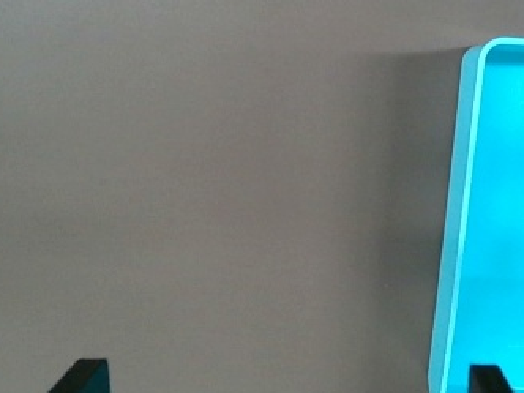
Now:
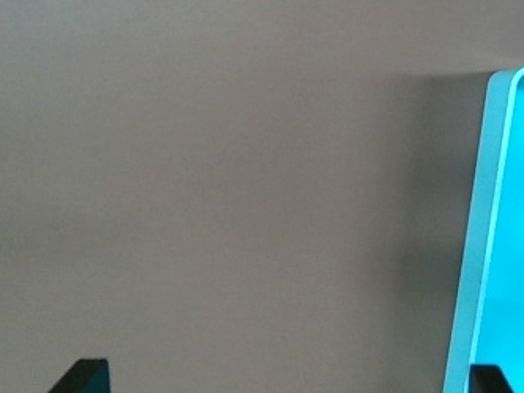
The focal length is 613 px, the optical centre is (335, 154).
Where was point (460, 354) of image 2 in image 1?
[442, 331]
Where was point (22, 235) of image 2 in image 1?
[3, 227]
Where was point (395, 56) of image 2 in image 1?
[367, 35]
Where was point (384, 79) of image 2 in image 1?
[357, 59]
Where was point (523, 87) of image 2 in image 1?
[491, 62]
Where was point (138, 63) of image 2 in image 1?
[110, 51]
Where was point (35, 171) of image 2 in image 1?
[13, 162]
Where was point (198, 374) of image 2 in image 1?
[184, 360]
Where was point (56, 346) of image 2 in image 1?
[42, 336]
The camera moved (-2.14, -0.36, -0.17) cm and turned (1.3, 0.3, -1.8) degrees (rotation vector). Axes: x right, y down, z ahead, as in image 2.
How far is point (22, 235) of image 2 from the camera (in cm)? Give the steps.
Match in image 1: (3, 227)
Lens distortion: small
Corrected for the turn = (3, 227) rotated by (-1.3, -0.3, 1.8) degrees = (-4, 231)
Parallax in x = -4 - 22 = -26 px
Pixels from centre = -4 - 335 = -339 px
Depth = (focal length * move right - pixels from centre * move ahead) / parallax = (613 * (-2.14) - (-339) * (-0.17)) / (-26) = (-1311.82 - 57.63) / (-26) = -1369.45 / (-26) = 52.7 cm
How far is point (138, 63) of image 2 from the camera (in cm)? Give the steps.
Match in image 1: (110, 51)
Lens distortion: small
Corrected for the turn = (110, 51) rotated by (-1.3, -0.3, 1.8) degrees = (110, 58)
Parallax in x = 110 - 138 = -28 px
Pixels from centre = 110 - 335 = -225 px
Depth = (focal length * move right - pixels from centre * move ahead) / parallax = (613 * (-2.14) - (-225) * (-0.17)) / (-28) = (-1311.82 - 38.25) / (-28) = -1350.07 / (-28) = 48.2 cm
